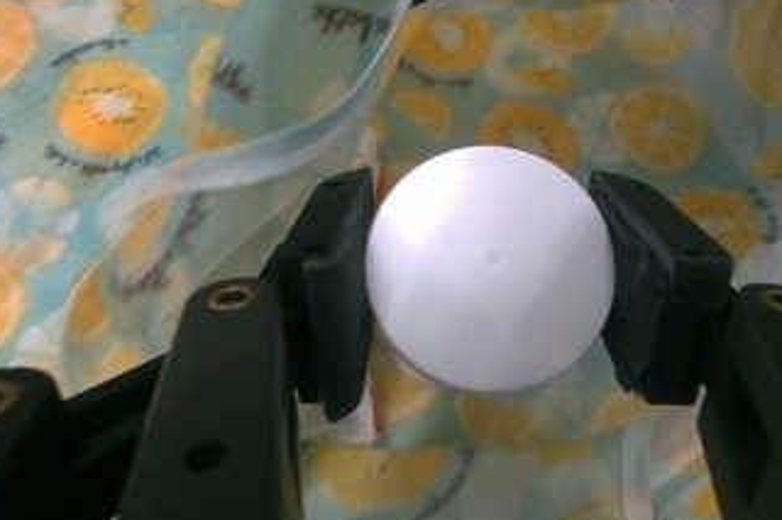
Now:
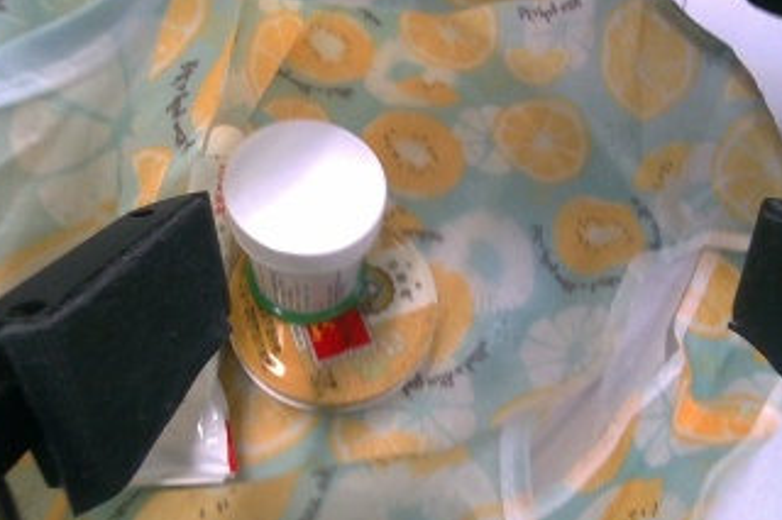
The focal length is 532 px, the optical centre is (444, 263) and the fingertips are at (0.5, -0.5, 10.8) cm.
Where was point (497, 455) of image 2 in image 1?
[619, 454]
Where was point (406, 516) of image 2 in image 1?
[537, 496]
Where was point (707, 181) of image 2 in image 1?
out of view
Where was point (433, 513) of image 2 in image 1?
[560, 497]
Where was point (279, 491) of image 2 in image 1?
[430, 462]
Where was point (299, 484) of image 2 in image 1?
[446, 459]
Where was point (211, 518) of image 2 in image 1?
[375, 476]
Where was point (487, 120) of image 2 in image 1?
[602, 107]
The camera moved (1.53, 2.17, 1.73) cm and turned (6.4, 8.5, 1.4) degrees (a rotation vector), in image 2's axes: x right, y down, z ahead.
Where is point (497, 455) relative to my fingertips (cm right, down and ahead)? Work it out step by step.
Match in image 1: (619, 454)
Lens distortion: small
With the camera's turn undone = (619, 454) rotated by (-6.4, -8.5, -1.4) degrees = (546, 512)
Parallax in y = 512 - 455 = 57 px
Pixels from centre = 512 - 263 = 249 px
Depth = (focal length * move down - pixels from centre * move ahead) / parallax = (532 * 2.17 - 249 * 1.73) / 57 = (1154.44 - 430.77) / 57 = 723.67 / 57 = 12.7 cm
Right of the camera = (x - centre x) * depth / focal length = (497 - 444) * 12.7 / 532 = 1.3 cm
Down from the camera = (y - centre y) * depth / focal length = (455 - 263) * 12.7 / 532 = 4.6 cm
Offset = (right, down, depth) - fingertips = (1.3, 4.6, 12.7) - (0.5, -0.5, 10.8) = (0.8, 5.1, 1.9) cm
Between the fingers? no
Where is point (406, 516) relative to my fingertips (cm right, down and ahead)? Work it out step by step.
Match in image 1: (537, 496)
Lens distortion: small
With the camera's turn undone = (537, 496) rotated by (-6.4, -8.5, -1.4) degrees = (467, 565)
Parallax in x = 467 - 406 = 61 px
Pixels from centre = 467 - 444 = 23 px
Depth = (focal length * move right - pixels from centre * move ahead) / parallax = (532 * 1.53 - 23 * 1.73) / 61 = (813.96 - 39.79) / 61 = 774.17 / 61 = 12.7 cm
Right of the camera = (x - centre x) * depth / focal length = (406 - 444) * 12.7 / 532 = -0.9 cm
Down from the camera = (y - centre y) * depth / focal length = (516 - 263) * 12.7 / 532 = 6.0 cm
Offset = (right, down, depth) - fingertips = (-0.9, 6.0, 12.7) - (0.5, -0.5, 10.8) = (-1.4, 6.5, 1.9) cm
Between the fingers? no
